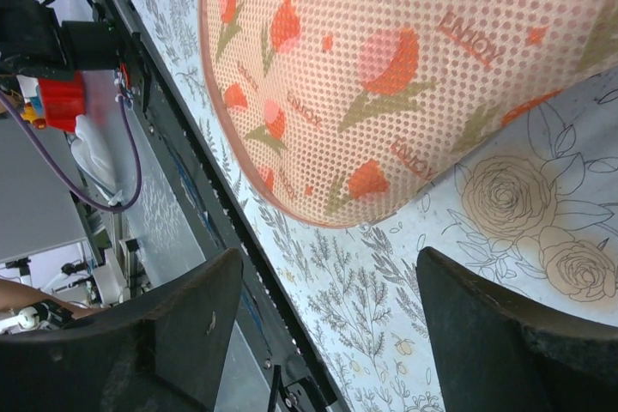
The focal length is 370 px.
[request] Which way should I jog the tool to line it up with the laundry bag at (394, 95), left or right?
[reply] I'm going with right.
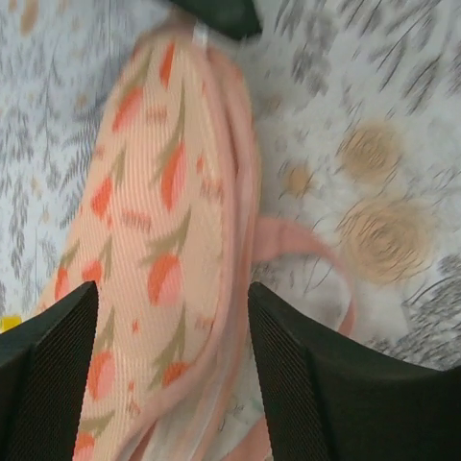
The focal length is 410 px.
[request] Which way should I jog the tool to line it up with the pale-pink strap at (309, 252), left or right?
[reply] I'm going with right.
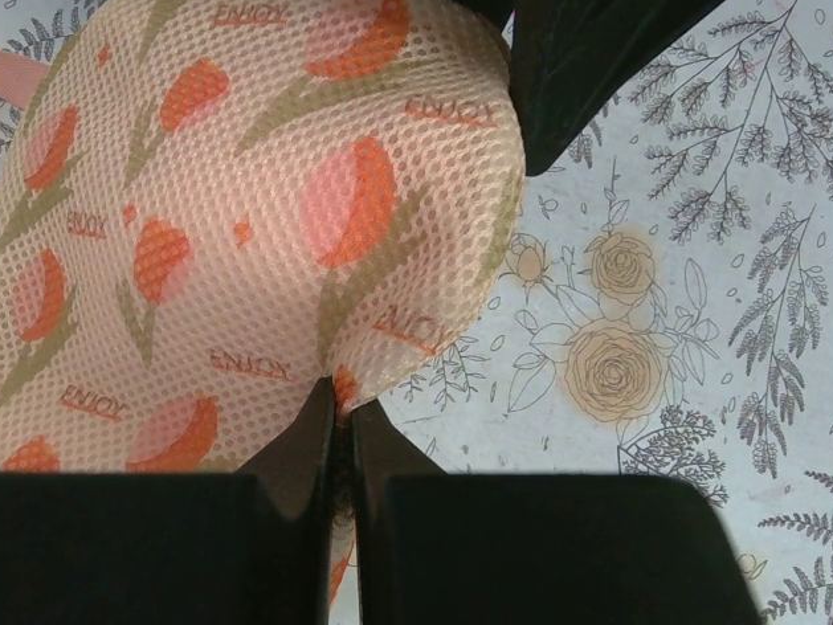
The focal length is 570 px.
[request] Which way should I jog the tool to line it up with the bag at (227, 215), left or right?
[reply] I'm going with left.
